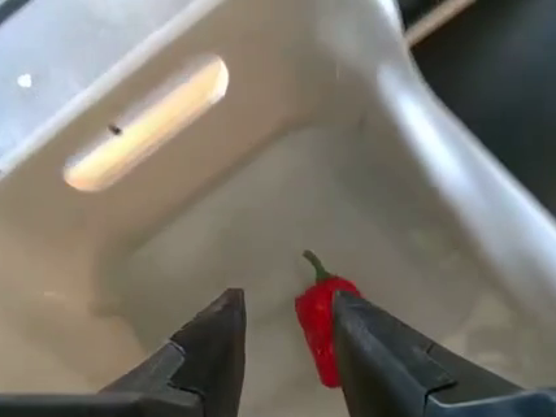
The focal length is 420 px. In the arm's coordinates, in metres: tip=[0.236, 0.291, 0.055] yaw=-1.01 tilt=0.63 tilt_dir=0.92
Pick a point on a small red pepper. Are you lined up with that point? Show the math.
Small red pepper: at (320, 330)
Going straight down, the gripper lands at: (312, 317)
Error right in the picture ~ 0.003 m
Error up in the picture ~ -0.005 m
Picture right, in the arm's axes = (cos(yaw), sin(yaw)) = (cos(-1.01), sin(-1.01)) = (0.532, -0.847)
Picture up, in the arm's axes = (-sin(yaw), cos(yaw)) = (0.847, 0.532)
Move = error right * picture right + error up * picture up = 0.003 * (0.532, -0.847) + (-0.005) * (0.847, 0.532) = (-0.003, -0.005) m
Goal = tip + move = (0.236, 0.291) + (-0.003, -0.005) = (0.233, 0.286) m
Length of the move = sqrt((-0.003)**2 + (-0.005)**2) = 0.006 m
Lined up (within 0.02 m)? 0.006 < 0.02, so yes
